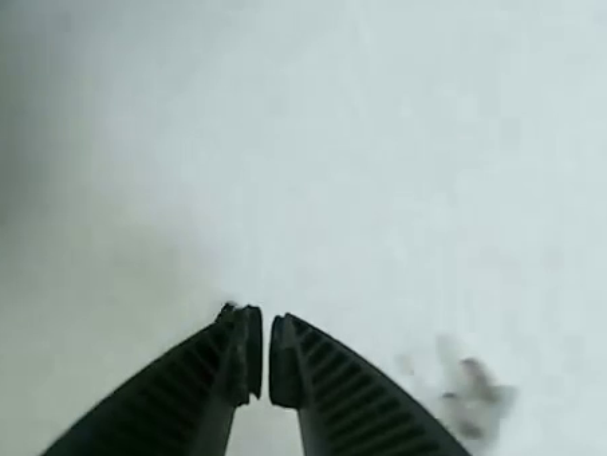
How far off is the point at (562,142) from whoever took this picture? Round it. 16 centimetres or so.
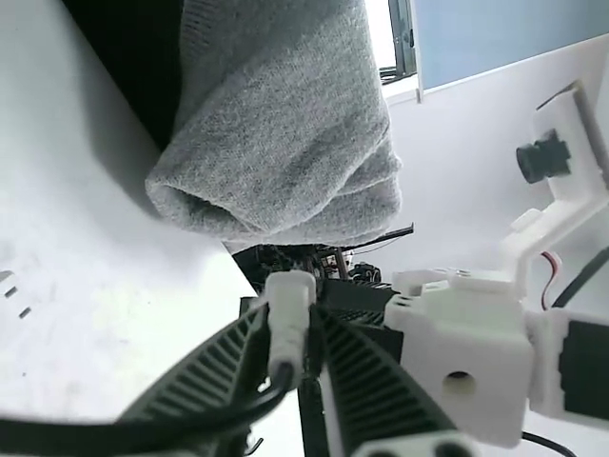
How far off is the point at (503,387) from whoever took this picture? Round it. 13 centimetres or so.
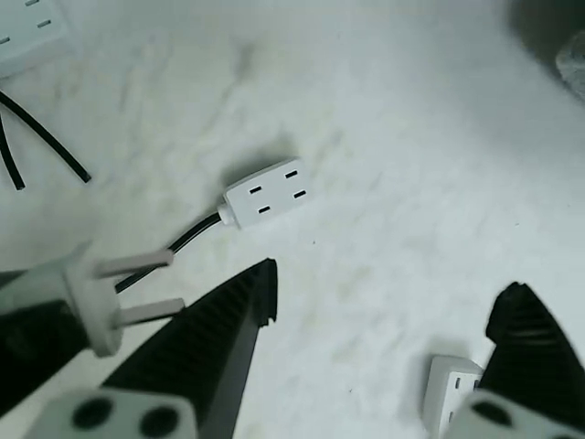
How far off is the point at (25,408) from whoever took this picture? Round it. 24 centimetres or so.
